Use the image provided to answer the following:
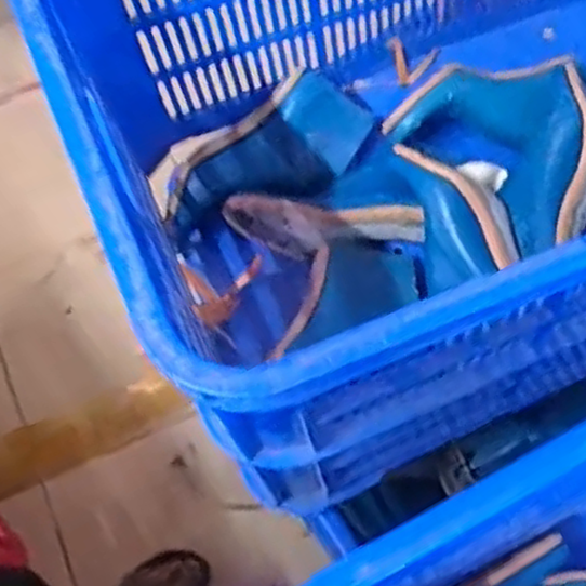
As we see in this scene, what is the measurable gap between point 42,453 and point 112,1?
39.25 inches

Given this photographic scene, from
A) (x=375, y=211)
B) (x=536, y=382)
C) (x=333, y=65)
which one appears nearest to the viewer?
(x=536, y=382)

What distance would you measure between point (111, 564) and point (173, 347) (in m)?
1.022

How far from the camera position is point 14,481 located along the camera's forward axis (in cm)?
145.2

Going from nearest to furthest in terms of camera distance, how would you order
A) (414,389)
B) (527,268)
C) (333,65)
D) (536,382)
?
(527,268)
(414,389)
(536,382)
(333,65)

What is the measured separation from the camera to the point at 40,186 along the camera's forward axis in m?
1.679

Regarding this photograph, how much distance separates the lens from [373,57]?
31.98 inches

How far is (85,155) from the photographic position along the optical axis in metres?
0.432

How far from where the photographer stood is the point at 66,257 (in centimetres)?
157.8

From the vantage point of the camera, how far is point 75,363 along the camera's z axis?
5.388ft

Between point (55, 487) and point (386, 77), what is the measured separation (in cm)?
91.4

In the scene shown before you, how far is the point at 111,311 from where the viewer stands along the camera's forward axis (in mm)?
1617

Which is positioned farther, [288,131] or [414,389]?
[288,131]

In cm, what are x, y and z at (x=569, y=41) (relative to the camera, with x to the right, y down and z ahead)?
(32.1, -29.2, 86.6)

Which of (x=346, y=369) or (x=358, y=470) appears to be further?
(x=358, y=470)

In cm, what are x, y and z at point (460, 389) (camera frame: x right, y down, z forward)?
(11.3, 6.5, 51.2)

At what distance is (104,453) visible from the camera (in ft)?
4.667

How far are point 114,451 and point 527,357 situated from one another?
3.319 feet

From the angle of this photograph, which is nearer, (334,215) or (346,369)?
(346,369)

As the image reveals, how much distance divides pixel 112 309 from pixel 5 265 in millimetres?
238

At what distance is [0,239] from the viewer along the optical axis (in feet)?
5.545

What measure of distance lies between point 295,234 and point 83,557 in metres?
0.813

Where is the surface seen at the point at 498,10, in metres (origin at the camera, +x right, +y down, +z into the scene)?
(0.223, -0.305, 0.815)
